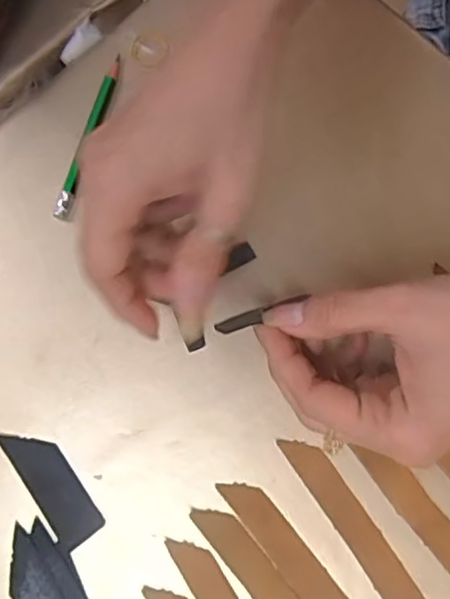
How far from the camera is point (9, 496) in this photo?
0.311 meters

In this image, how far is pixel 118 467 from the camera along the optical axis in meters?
0.314

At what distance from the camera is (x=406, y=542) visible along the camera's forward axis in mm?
310

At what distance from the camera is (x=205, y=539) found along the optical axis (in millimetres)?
309

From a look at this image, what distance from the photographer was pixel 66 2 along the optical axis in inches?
13.69

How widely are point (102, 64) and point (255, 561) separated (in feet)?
0.924

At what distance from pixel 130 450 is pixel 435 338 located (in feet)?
0.526

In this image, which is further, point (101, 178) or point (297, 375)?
point (297, 375)

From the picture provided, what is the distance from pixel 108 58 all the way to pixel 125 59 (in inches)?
0.44

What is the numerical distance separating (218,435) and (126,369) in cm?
5.8

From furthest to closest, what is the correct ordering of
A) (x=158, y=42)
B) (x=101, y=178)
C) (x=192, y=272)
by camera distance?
1. (x=158, y=42)
2. (x=192, y=272)
3. (x=101, y=178)

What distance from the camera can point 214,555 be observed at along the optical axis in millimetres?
307

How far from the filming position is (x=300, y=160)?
33.1 centimetres

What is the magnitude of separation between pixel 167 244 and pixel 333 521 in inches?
6.18

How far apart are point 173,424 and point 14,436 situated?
0.266ft

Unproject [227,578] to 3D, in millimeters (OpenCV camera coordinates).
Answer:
(0, 130, 307)

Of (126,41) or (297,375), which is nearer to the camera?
(297,375)

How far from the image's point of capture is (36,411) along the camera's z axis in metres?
0.317

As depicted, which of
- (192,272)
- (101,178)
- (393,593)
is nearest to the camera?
(101,178)

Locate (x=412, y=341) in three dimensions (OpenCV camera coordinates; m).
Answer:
(0.073, 0.015, 0.246)

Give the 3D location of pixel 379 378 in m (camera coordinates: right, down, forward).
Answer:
(0.074, 0.036, 0.302)

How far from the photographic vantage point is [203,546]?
12.15 inches

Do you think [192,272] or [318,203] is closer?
[192,272]
